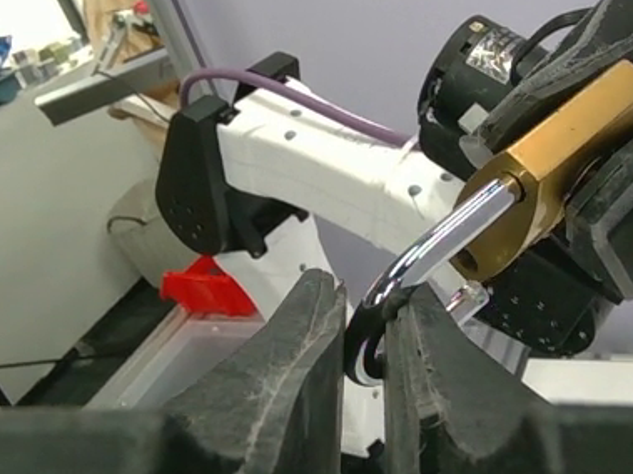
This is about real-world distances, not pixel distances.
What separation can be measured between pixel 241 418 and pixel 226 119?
37.0cm

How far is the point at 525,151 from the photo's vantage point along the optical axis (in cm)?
13.5

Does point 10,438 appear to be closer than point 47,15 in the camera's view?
Yes

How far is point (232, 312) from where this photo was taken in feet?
3.58

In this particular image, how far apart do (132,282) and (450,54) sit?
2.88 metres

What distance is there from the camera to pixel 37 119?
2733mm

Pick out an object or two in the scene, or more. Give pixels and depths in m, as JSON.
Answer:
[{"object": "silver shackle", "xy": [435, 244], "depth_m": 0.133}]

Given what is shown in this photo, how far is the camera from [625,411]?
33mm

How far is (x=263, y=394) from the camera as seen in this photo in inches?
3.30

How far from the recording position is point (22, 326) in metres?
2.62

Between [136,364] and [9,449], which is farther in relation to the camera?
[136,364]

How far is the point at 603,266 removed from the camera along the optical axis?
175 mm

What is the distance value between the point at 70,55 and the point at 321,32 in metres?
2.57

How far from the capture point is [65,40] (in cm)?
317.9

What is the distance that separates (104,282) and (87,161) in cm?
48.4

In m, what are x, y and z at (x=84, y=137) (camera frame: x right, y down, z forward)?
(-0.903, -0.394, 2.893)

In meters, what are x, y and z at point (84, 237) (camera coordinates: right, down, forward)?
(-0.886, -0.001, 2.863)

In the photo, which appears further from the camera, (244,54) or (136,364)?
(136,364)
